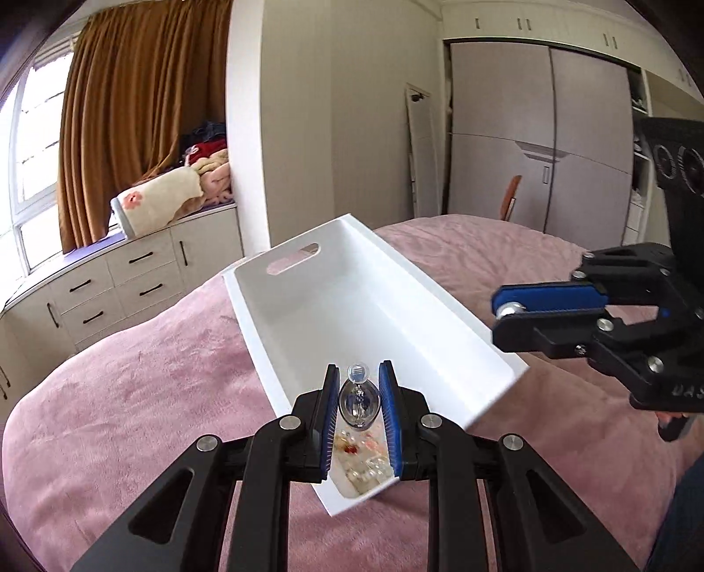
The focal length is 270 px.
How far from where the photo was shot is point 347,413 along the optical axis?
0.361 ft

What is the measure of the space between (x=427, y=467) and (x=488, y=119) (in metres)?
2.436

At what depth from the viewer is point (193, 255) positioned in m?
1.138

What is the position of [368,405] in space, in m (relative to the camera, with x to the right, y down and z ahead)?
(0.006, 0.043, 0.109)

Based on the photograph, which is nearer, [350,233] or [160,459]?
[160,459]

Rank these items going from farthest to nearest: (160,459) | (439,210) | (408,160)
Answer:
(439,210)
(408,160)
(160,459)

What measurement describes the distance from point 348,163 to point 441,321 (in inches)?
55.37

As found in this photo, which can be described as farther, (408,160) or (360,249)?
(408,160)

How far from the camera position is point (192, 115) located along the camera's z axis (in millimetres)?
1136

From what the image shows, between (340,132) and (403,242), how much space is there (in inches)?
37.00

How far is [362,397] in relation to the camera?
0.361 feet

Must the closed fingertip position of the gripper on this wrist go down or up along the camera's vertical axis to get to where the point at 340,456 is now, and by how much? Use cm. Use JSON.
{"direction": "down", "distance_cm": 11.7}

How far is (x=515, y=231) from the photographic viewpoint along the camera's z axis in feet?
2.955

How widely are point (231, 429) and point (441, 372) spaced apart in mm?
239

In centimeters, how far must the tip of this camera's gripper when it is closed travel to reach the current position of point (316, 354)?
20.6

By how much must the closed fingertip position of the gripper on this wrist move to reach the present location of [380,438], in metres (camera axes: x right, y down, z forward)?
(0.027, 0.101, 0.117)

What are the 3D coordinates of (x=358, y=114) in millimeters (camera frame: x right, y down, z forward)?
(22, -1093, 1284)

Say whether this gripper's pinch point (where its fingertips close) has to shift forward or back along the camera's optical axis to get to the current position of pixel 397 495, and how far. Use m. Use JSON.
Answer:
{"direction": "forward", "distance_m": 0.070}

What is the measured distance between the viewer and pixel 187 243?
1093 mm

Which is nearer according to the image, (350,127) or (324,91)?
(324,91)

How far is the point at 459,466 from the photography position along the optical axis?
0.179 feet

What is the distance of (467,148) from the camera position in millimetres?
1870

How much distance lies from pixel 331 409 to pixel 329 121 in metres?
1.298

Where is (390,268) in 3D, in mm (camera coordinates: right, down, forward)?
(39, -38, 288)

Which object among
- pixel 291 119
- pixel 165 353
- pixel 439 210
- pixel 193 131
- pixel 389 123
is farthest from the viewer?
pixel 439 210

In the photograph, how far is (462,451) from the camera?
5.9 centimetres

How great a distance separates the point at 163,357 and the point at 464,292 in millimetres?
511
